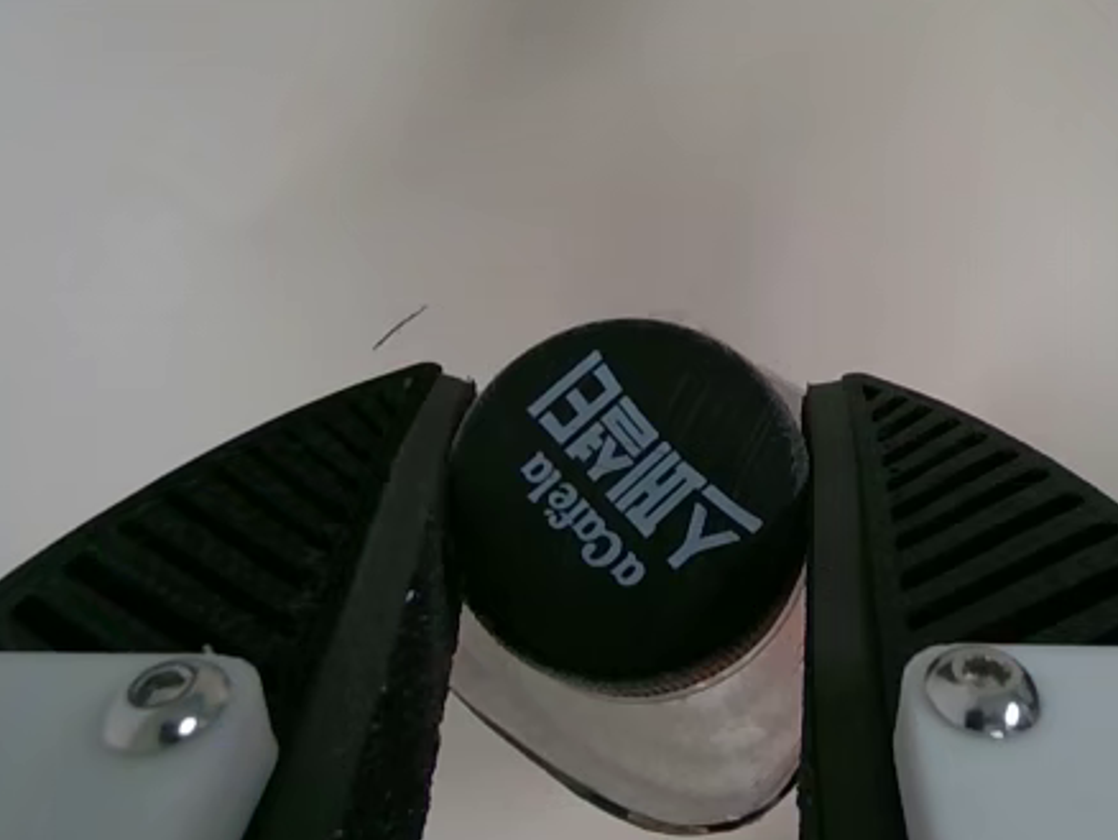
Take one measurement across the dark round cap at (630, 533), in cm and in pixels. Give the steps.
True span: about 3.9 cm
Endpoints: (630, 320), (630, 682)
Apparent span = 682 - 320 = 362 px
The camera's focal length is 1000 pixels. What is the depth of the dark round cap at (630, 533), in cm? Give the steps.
Depth = focal length * true span / apparent span = 1000 * 3.9 / 362 = 10.8 cm
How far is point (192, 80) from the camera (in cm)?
37.7
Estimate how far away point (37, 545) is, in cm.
30.5
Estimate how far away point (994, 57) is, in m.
0.392
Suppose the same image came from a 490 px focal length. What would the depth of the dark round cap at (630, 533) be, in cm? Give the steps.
Depth = focal length * true span / apparent span = 490 * 3.9 / 362 = 5.3 cm
